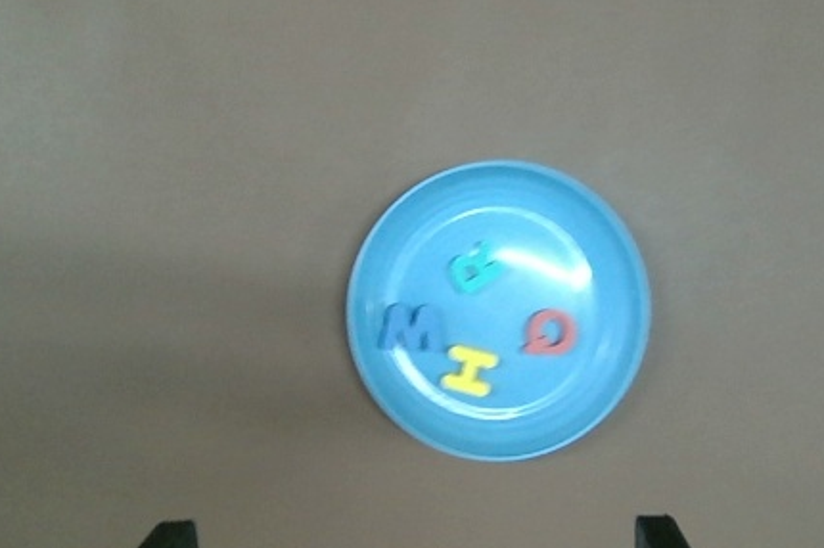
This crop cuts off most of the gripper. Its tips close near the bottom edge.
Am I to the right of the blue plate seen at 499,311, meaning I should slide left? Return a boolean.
false

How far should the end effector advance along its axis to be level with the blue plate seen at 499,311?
Around 34.3 centimetres to go.

